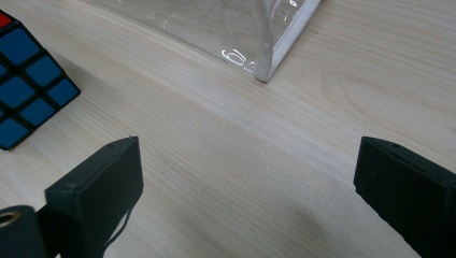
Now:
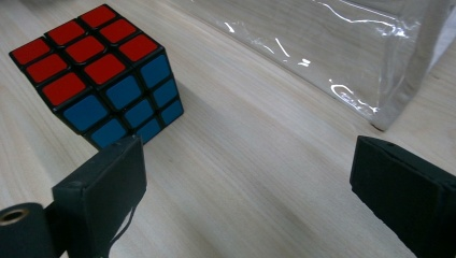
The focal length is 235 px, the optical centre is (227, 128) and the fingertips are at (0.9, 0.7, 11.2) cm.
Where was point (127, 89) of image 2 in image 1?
out of view
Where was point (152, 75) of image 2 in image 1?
[17, 52]
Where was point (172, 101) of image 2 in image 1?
[58, 80]
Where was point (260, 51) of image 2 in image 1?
[159, 28]
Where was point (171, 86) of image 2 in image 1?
[50, 64]
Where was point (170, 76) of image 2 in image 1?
[43, 54]
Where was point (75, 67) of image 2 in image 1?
out of view
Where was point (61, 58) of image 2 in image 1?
out of view
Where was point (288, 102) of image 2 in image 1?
[182, 70]
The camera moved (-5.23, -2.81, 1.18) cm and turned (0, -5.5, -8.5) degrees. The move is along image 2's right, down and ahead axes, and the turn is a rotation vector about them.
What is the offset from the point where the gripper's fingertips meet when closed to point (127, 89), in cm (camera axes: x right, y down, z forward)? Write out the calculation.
Same point in image 1: out of view, so can't triangulate
Depth ≈ 11.1 cm
Right of the camera = (x − centre x) × depth ÷ focal length = (127 − 227) × 11.1 ÷ 235 = -4.7 cm
Down from the camera = (y − centre y) × depth ÷ focal length = (89 − 128) × 11.1 ÷ 235 = -1.8 cm
Offset = (right, down, depth) − fingertips = (-4.7, -1.8, 11.1) − (0.9, 0.7, 11.2) = (-5.6, -2.5, -0.1) cm
Would closing now pinch that exact spot? no
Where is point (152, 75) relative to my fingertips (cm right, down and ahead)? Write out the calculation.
Same point in image 1: (17, 52)
Lens distortion: small
Without the rotation = (17, 52) rotated by (0, 5.5, 8.5) degrees = (67, 31)
Parallax in x = 67 − 152 = -85 px
Pixels from centre = 67 − 227 = -160 px
Depth = (focal length × move right − pixels from centre × move ahead) ÷ parallax = (235 × (-5.23) − (-160) × 1.18) ÷ (-85) = (-1229.05 − (-188.8)) ÷ (-85) = -1040.25 ÷ (-85) = 12.2 cm
Right of the camera = (x − centre x) × depth ÷ focal length = (152 − 227) × 12.2 ÷ 235 = -3.9 cm
Down from the camera = (y − centre y) × depth ÷ focal length = (75 − 128) × 12.2 ÷ 235 = -2.8 cm
Offset = (right, down, depth) − fingertips = (-3.9, -2.8, 12.2) − (0.9, 0.7, 11.2) = (-4.8, -3.5, 1.0) cm
Would closing now pinch that exact spot? no
